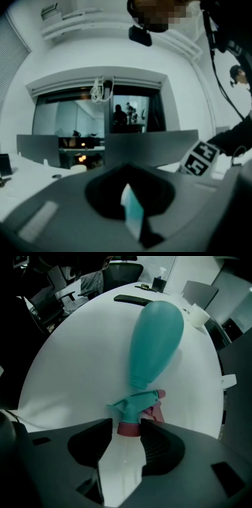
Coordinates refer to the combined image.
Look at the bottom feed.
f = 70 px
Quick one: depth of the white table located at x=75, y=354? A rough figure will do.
roughly 13 cm

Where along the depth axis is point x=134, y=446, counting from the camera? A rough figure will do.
roughly 10 cm

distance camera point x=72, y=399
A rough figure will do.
roughly 11 cm

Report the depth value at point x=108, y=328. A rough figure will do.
roughly 16 cm

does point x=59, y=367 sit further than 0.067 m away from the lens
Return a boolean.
true

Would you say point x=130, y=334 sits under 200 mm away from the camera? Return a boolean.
true

